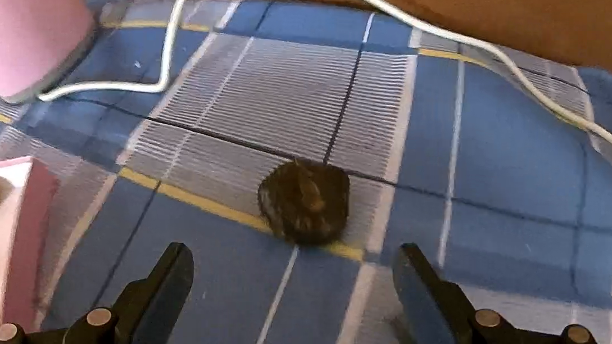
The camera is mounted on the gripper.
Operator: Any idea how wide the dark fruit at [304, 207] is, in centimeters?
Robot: 4.8 centimeters
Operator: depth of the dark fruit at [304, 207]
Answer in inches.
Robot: 6.7 inches
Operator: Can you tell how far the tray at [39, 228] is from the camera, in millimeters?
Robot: 185 millimeters
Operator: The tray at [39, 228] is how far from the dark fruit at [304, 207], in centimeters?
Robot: 18.1 centimeters
